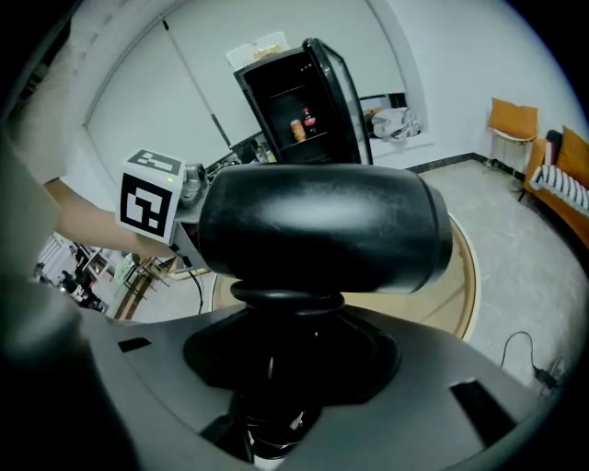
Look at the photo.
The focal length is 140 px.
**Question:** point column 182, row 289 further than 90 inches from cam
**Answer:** No

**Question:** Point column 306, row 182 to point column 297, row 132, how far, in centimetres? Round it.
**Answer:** About 79 centimetres apart.

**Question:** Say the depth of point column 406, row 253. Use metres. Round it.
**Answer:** 0.06 metres from the camera.

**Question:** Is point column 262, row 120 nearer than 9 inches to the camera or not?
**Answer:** No

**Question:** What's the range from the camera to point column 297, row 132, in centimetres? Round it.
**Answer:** I'd estimate 66 centimetres.

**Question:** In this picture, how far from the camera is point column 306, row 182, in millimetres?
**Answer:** 65 millimetres from the camera.

